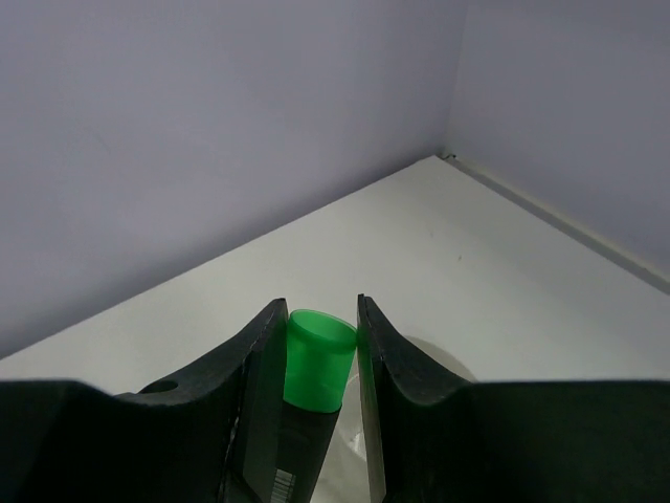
how far away is the surface at (454, 234) from the camera in this shot
Measure in centimeters. Reply in plain English.
Answer:
Depth: 52.0 cm.
Out of the surface at (448, 471) and the surface at (146, 347), which one is the farther away? Reply in plain English.
Answer:
That's the surface at (146, 347).
Estimate the real-world distance between the surface at (115, 73) and the surface at (146, 347). Measure in centimeters. Reply in plain English.
Answer:
About 25.9 cm apart.
Give the depth of the surface at (180, 472) relative to the camera. Measure in centimeters. Reply in plain English.
Answer:
Its depth is about 5.4 cm.
I want to know how far the surface at (476, 134) is from the camera. Measure in centimeters. Reply in plain English.
Answer:
Around 62.4 cm.
Range to the surface at (115, 73)? Measure in centimeters. Reply in plain English.
Answer:
I'd say 35.2 cm.
How far does the camera sit from the surface at (155, 358)? Measure in centimeters. Reply in plain English.
Answer:
Roughly 40.9 cm.
